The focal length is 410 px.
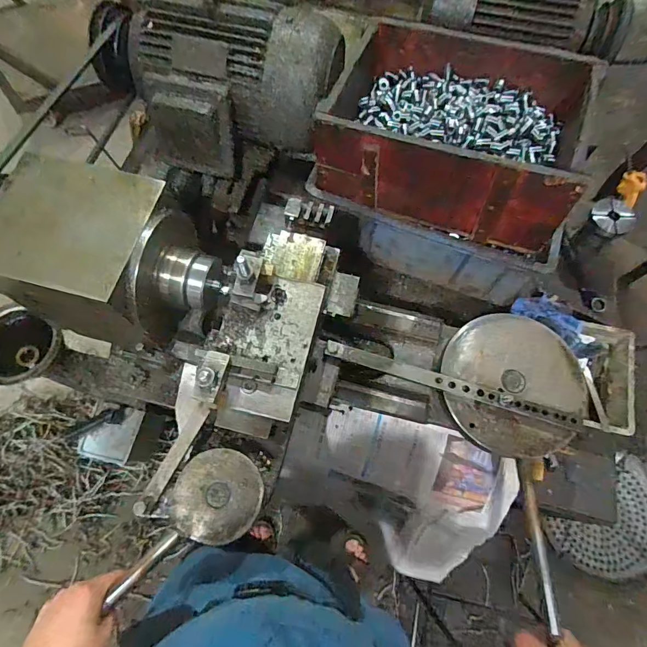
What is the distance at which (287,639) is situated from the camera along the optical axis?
311mm

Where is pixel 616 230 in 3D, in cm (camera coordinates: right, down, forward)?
(48.9, -15.6, 69.1)

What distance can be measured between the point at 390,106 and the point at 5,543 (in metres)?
1.531

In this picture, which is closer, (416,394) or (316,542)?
(416,394)

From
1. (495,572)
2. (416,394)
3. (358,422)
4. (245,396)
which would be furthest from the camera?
(495,572)

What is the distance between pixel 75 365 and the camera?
0.698 m

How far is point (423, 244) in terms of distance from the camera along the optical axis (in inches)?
27.78

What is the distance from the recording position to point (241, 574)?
496mm

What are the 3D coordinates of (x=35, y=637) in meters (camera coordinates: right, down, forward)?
(-0.286, 0.312, 0.410)

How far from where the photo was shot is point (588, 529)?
1275 millimetres

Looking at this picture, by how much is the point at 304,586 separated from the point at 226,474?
16.3 cm

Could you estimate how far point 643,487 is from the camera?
4.199 ft

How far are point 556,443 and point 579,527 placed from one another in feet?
3.328

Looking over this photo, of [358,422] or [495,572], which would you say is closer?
[358,422]

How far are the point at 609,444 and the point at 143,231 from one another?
74.6cm

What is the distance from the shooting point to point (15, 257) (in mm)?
432

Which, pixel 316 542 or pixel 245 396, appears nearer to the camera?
pixel 245 396

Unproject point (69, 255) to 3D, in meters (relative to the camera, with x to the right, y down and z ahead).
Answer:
(-0.268, -0.072, 0.437)

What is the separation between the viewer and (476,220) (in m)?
0.603

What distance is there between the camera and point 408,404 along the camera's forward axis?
1.803ft

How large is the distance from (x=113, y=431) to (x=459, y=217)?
66.7 cm

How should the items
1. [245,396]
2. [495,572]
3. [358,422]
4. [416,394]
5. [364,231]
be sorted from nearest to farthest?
[245,396] < [416,394] < [358,422] < [364,231] < [495,572]

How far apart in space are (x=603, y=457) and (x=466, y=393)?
0.321 m
